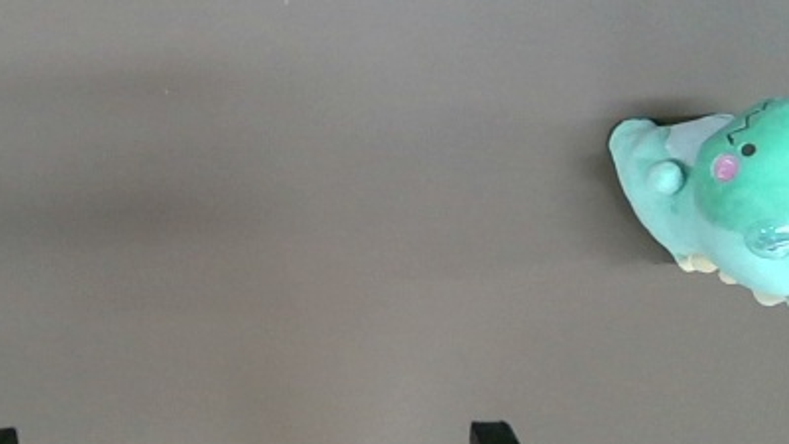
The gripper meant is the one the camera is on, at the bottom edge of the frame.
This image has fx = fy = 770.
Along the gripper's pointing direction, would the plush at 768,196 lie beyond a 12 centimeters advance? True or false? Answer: True
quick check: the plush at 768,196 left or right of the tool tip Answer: Right
